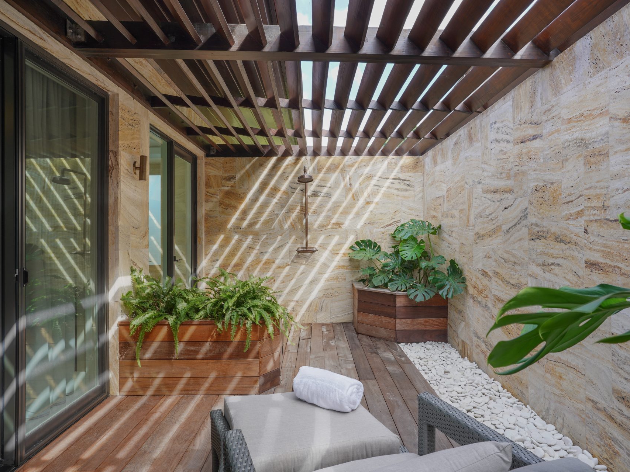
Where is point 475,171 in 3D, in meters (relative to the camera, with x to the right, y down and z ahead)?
(1.44, -0.58, 3.40)

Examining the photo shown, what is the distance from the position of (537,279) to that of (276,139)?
3.31 meters

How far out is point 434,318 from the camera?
4166 mm

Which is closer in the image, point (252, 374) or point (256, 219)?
point (252, 374)

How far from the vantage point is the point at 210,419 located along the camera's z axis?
184 centimetres

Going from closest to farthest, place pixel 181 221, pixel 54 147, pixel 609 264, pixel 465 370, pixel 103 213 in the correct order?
pixel 609 264
pixel 54 147
pixel 103 213
pixel 465 370
pixel 181 221

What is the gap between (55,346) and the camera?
2.27 meters

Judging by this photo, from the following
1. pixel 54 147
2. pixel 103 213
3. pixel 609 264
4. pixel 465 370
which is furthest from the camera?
pixel 465 370

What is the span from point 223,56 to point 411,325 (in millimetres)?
3197

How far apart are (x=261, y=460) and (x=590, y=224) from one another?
195 centimetres

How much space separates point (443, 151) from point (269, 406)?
3.44 meters

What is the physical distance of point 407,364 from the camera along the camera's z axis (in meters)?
3.47

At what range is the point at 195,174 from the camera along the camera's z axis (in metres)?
4.94

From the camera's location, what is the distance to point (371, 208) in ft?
16.7

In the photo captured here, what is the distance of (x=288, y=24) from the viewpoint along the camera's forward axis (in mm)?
2002

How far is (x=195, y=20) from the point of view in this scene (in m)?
2.51

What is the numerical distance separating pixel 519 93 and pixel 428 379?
228 centimetres

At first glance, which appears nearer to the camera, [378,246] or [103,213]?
[103,213]

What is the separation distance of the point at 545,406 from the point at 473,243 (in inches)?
58.6

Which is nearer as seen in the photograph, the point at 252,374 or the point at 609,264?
the point at 609,264

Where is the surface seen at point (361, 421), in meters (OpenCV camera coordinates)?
(0.19, 0.77, 1.60)

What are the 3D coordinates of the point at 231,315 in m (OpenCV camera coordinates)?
(-0.61, 0.58, 2.85)

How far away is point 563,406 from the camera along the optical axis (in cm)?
220
